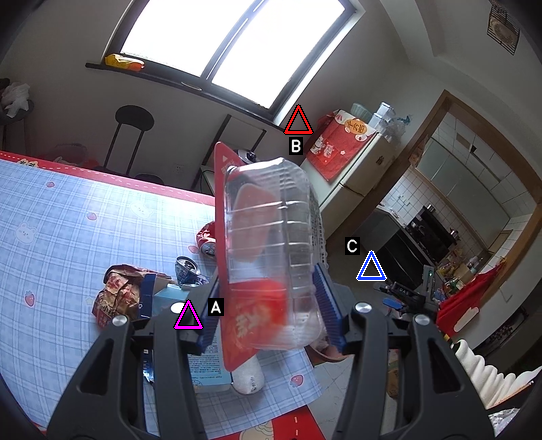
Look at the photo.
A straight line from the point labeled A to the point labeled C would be 346.6 cm long.
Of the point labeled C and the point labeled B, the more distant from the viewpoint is the point labeled C.
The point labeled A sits 7.6 cm from the camera.
